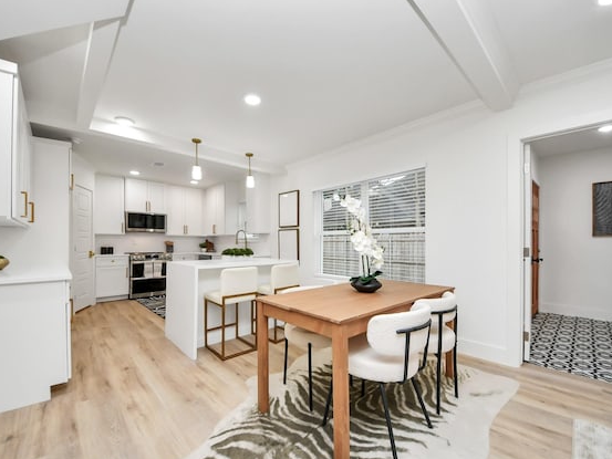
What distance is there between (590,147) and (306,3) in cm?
468

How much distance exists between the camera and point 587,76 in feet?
7.56

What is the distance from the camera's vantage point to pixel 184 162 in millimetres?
4507

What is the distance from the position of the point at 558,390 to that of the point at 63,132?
5.28 metres

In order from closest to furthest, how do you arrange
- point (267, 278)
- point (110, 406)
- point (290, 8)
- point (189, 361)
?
point (290, 8)
point (110, 406)
point (189, 361)
point (267, 278)

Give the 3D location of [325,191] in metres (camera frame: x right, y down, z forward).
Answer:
(0.31, -0.59, 4.61)

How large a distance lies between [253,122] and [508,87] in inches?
95.4

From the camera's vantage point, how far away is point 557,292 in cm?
446

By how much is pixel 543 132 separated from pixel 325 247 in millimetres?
2951

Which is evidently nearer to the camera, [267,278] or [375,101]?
[375,101]

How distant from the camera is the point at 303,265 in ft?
15.7

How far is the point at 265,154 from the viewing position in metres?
4.57

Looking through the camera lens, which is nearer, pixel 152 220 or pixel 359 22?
pixel 359 22

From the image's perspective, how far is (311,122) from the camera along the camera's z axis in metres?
3.35

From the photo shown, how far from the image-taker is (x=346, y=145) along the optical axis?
4119 millimetres

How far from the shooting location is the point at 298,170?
16.4 feet

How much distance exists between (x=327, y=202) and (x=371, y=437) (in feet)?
11.1

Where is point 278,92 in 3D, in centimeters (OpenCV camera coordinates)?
(-25, -125, 265)

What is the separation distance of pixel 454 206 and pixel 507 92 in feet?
3.60

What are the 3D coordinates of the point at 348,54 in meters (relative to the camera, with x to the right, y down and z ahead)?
(0.30, -1.26, 2.11)

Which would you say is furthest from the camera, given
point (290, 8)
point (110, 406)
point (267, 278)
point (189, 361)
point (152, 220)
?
point (152, 220)

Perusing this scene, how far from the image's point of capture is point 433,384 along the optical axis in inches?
90.3
